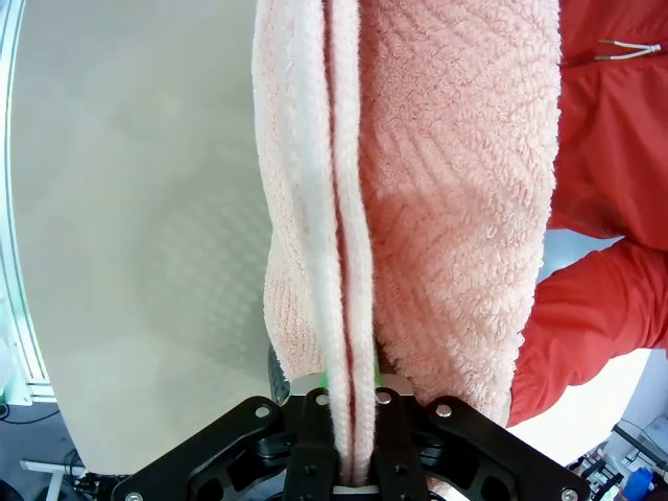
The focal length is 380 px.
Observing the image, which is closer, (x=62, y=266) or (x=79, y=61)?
(x=79, y=61)

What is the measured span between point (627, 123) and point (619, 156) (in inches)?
1.34

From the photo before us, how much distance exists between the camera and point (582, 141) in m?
0.316

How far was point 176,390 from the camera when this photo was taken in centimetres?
52.5

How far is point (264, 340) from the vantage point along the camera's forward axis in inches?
21.62

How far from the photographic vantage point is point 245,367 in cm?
55.3

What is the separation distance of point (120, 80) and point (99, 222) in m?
0.185

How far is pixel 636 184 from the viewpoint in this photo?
272mm

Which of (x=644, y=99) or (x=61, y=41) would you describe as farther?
(x=61, y=41)

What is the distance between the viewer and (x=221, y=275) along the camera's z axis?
19.65 inches

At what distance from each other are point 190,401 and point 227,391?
0.204ft

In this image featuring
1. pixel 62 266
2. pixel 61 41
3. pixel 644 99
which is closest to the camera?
pixel 644 99

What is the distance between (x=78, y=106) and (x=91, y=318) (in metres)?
0.289

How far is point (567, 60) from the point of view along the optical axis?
1.015 feet

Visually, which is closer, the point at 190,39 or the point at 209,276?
the point at 190,39

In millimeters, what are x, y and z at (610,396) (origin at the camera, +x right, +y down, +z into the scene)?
(1042, 526, 1091)

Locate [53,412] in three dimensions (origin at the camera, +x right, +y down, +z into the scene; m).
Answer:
(-1.328, 0.732, 1.309)

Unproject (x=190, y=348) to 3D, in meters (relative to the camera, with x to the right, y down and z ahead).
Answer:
(-0.212, 0.133, 0.513)

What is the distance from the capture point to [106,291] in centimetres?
45.0

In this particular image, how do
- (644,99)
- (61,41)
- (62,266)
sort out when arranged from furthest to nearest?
(62,266)
(61,41)
(644,99)

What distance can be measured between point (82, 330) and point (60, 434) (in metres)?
1.534

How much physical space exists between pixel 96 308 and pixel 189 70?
0.343 meters

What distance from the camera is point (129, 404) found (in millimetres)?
505
